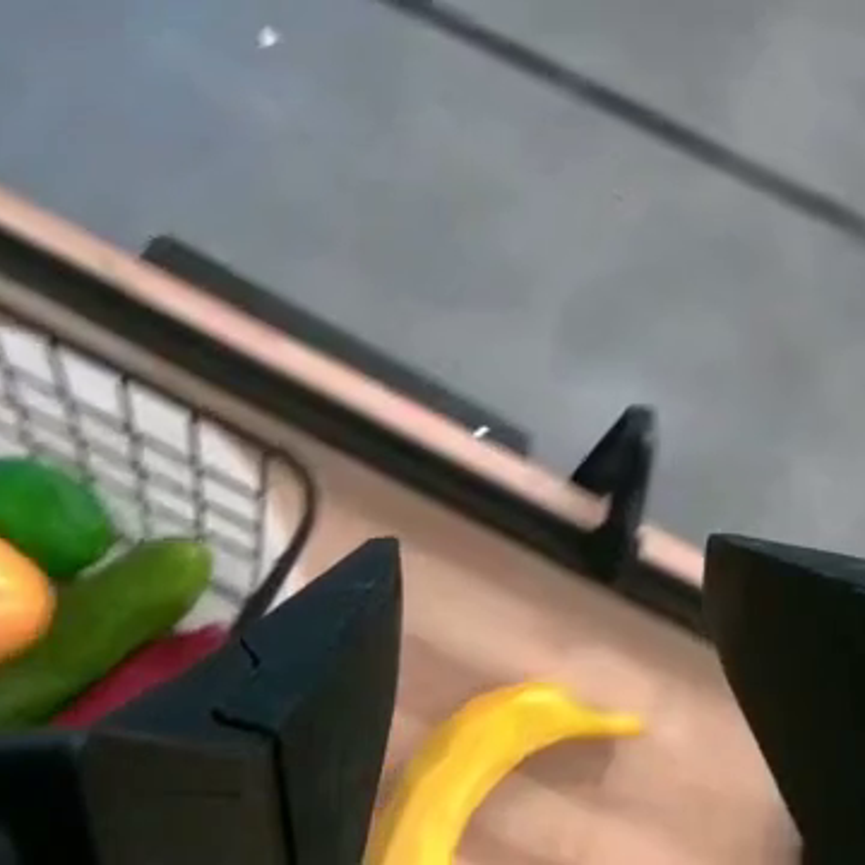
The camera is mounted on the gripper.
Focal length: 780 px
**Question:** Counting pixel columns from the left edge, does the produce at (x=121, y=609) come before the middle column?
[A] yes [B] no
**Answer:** A

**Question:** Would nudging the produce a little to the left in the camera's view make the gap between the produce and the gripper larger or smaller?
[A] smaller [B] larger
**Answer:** B

